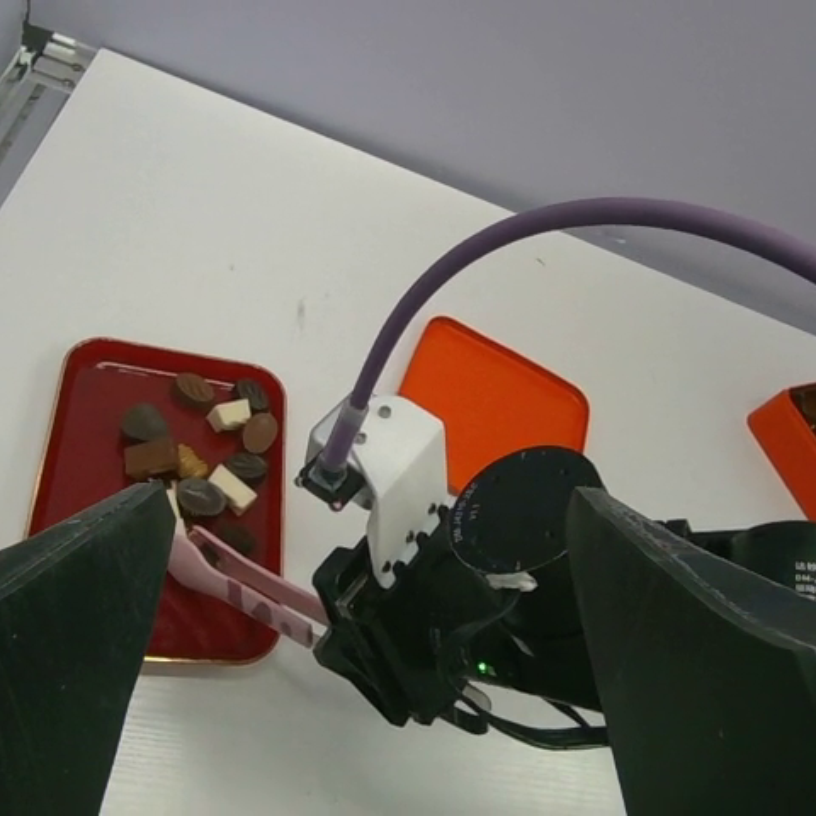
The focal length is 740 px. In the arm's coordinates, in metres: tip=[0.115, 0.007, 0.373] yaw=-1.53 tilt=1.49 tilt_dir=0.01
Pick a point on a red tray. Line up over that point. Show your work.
Red tray: at (89, 444)
Where the gripper would land: (158, 767)
Gap right in the image ≈ -0.087 m
Gap up in the image ≈ 0.207 m
Image right, in the arm's axes = (cos(yaw), sin(yaw)) = (cos(-1.53), sin(-1.53)) = (0.041, -0.999)
Image up, in the arm's axes = (-sin(yaw), cos(yaw)) = (0.999, 0.041)
Move = gap right × image right + gap up × image up = -0.087 × (0.041, -0.999) + 0.207 × (0.999, 0.041) = (0.203, 0.095) m
New position = tip + move = (0.115, 0.007) + (0.203, 0.095) = (0.318, 0.102) m
Distance to move = √(0.203² + 0.095²) = 0.224 m
Already lined up (within 0.02 m)? 0.224 ≥ 0.02, so no
